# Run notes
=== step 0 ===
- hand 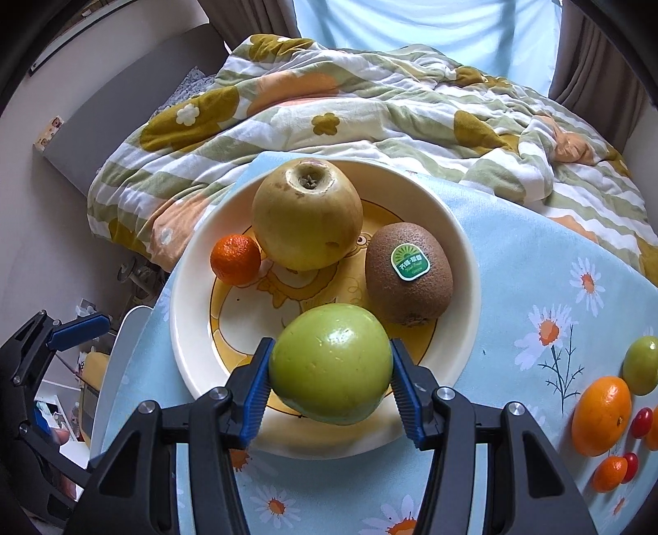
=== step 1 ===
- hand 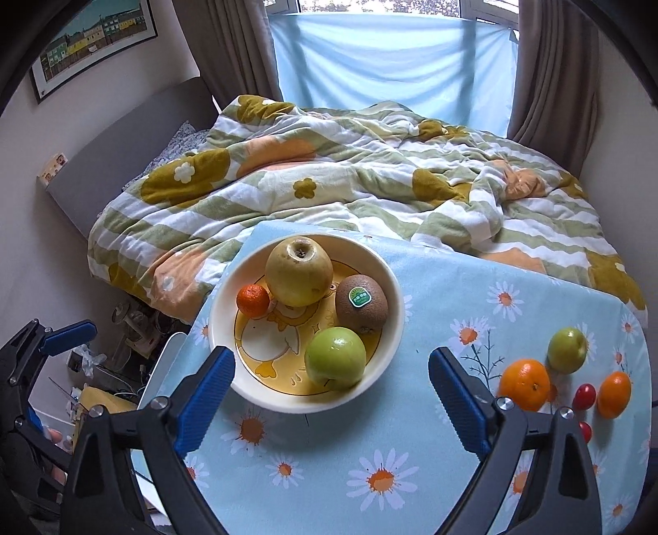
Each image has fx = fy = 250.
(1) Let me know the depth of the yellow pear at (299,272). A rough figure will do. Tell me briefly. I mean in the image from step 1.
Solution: 23 centimeters.
